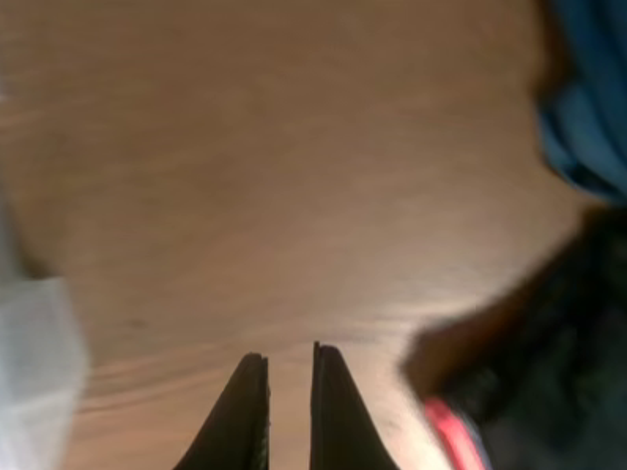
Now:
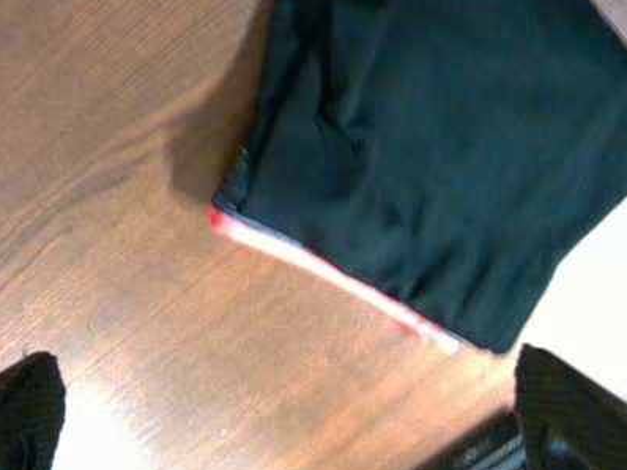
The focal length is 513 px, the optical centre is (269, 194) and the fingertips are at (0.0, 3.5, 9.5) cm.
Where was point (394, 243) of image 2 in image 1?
out of view
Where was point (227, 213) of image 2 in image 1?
[456, 416]
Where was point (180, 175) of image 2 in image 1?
[414, 361]
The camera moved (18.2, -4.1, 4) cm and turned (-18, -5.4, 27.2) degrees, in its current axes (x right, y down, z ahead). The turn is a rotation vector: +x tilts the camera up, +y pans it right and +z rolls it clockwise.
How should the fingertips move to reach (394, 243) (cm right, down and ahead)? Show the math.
Match in image 1: out of view, so can't triangulate
Depth by eye ≈ 27.6 cm
Right of the camera = (x - centre x) · depth / focal length = (394 - 269) · 27.6 / 513 = 6.7 cm
Down from the camera = (y - centre y) · depth / focal length = (243 - 194) · 27.6 / 513 = 2.6 cm
Offset = (right, down, depth) - fingertips = (6.7, 2.6, 27.6) - (0.0, 3.5, 9.5) = (6.7, -0.9, 18.1) cm
Is that point where the fingertips would close? no
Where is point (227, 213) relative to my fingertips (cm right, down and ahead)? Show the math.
Match in image 1: (456, 416)
Lens distortion: small
Corrected for the turn = (456, 416) rotated by (18, 5.4, -27.2) degrees = (544, 137)
Parallax in x = 544 - 227 = 317 px
Pixels from centre = 544 - 269 = 275 px
Depth = (focal length · move right - pixels from centre · move ahead) / parallax = (513 · 18.2 - 275 · 4) / 317 = (9336.6 - 1100) / 317 = 8236.6 / 317 = 26.0 cm
Right of the camera = (x - centre x) · depth / focal length = (227 - 269) · 26.0 / 513 = -2.1 cm
Down from the camera = (y - centre y) · depth / focal length = (213 - 194) · 26.0 / 513 = 1.0 cm
Offset = (right, down, depth) - fingertips = (-2.1, 1.0, 26.0) - (0.0, 3.5, 9.5) = (-2.1, -2.5, 16.5) cm
Is that point where the fingertips would close? no
